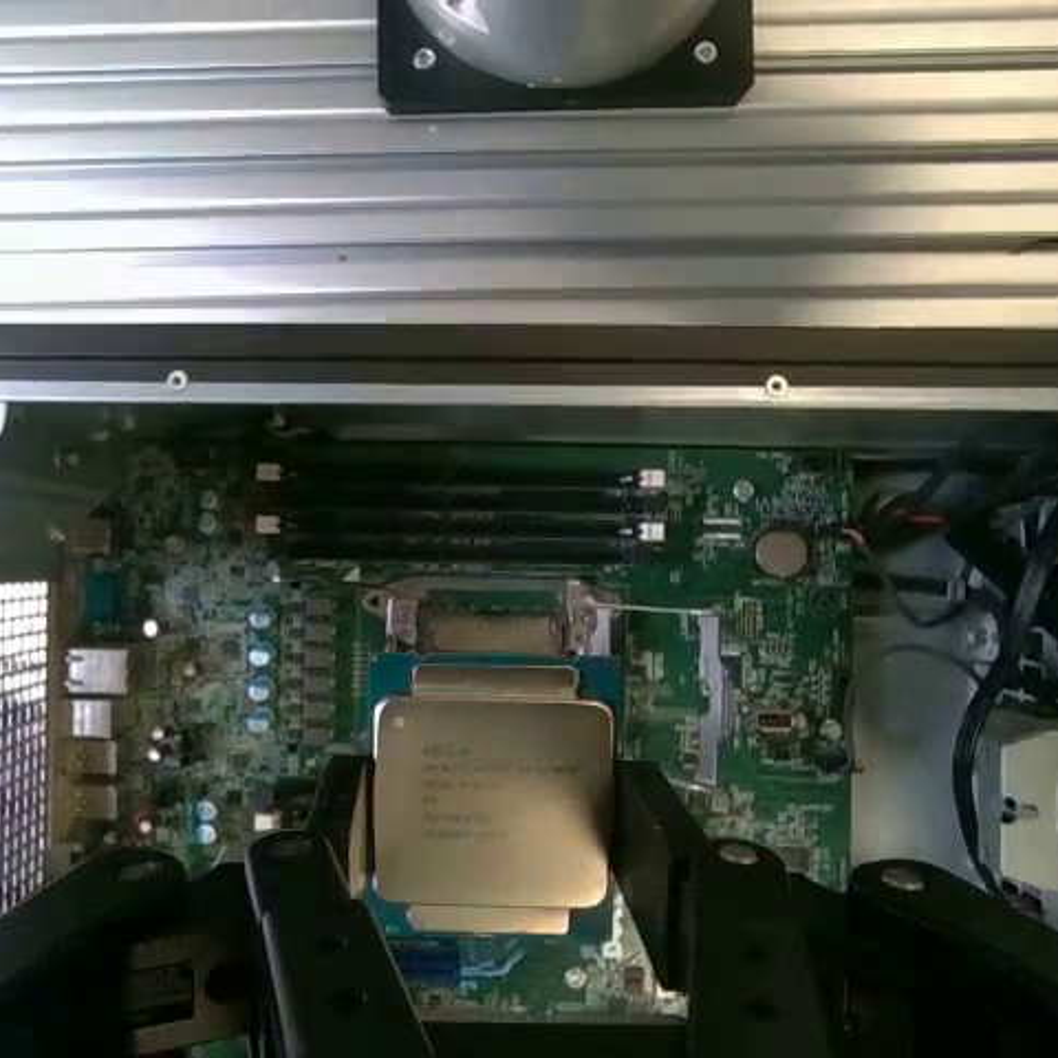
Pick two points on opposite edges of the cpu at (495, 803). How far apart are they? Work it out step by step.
Actual size ≈ 4.3 cm
Edge pixels: (495, 657), (495, 933)
Size in pixels = 933 - 657 = 276 px
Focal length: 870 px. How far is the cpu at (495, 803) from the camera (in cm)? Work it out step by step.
Depth = focal length · actual size / size in pixels = 870 · 4.3 / 276 = 13.6 cm
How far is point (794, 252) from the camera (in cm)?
37.0
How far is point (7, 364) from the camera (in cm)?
20.6
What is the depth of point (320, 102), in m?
0.38
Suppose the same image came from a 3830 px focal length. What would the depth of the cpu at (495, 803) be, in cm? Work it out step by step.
Depth = focal length · actual size / size in pixels = 3830 · 4.3 / 276 = 59.7 cm
